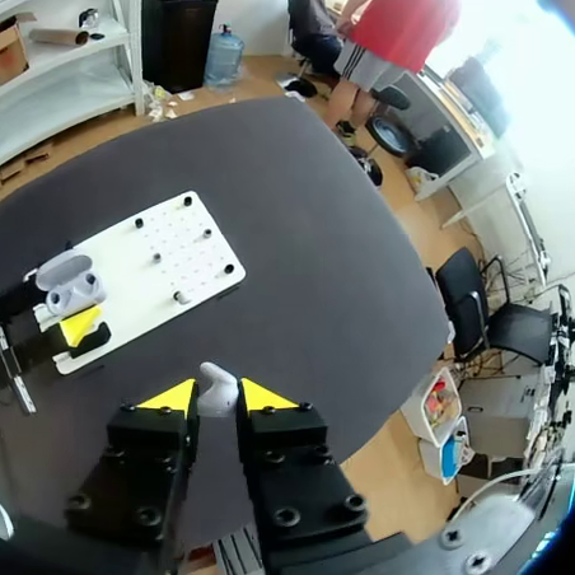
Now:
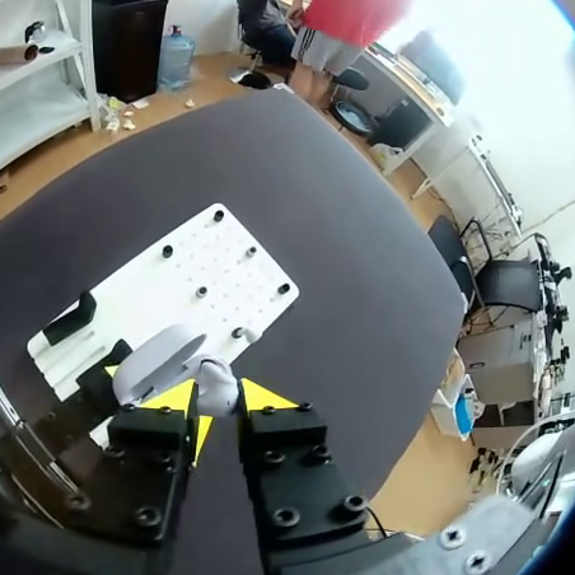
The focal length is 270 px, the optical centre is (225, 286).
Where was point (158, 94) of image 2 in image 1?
[203, 89]
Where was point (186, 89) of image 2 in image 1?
[231, 87]
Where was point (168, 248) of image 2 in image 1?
[139, 221]
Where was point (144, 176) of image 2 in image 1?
[139, 163]
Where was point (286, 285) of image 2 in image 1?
[231, 266]
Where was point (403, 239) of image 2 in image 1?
[384, 251]
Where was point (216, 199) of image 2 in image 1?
[192, 187]
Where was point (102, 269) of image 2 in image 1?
[89, 230]
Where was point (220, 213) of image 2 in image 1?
[189, 199]
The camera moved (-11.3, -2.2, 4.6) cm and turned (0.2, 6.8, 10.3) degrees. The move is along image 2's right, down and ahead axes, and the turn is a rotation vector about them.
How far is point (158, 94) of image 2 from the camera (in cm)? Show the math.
Match in image 1: (203, 89)
Lens distortion: too large to triangulate
Depth by eye: about 135.9 cm
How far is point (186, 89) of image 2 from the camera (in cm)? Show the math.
Match in image 1: (231, 87)
Lens distortion: too large to triangulate
Depth by eye: about 142.7 cm
